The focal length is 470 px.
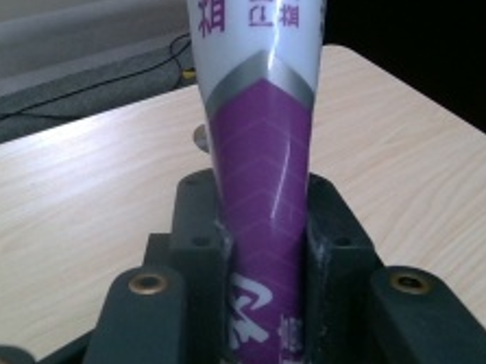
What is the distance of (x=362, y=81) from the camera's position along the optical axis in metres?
0.542

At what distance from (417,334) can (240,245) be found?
3.4cm

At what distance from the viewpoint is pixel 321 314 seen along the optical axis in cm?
8.1

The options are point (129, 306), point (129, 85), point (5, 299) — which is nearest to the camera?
point (129, 306)

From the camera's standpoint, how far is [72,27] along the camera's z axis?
5.430 ft

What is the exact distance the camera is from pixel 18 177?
364mm

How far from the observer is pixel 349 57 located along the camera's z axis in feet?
1.899

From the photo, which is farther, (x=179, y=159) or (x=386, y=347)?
(x=179, y=159)

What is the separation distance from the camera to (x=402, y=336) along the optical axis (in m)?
0.064

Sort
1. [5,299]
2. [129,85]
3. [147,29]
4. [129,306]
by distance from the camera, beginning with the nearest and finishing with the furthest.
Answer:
[129,306] < [5,299] < [129,85] < [147,29]

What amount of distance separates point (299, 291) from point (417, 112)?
0.470 m

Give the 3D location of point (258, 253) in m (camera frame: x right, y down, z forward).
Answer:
(0.003, 0.013, 0.086)

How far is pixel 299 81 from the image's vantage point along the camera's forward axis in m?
0.086

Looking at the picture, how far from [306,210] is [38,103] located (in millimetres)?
1610

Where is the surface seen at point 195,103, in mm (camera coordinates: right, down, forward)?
(-48, -78, 469)

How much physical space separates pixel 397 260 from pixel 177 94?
25.9 centimetres

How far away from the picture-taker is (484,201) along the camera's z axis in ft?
1.406

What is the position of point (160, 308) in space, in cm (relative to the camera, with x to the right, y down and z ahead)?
(-1.2, 1.8, 6.6)

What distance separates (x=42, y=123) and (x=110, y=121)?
114.4 cm

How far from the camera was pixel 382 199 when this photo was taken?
1.345 feet

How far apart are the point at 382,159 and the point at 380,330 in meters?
0.395

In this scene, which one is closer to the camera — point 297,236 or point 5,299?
point 297,236

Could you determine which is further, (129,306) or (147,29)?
(147,29)
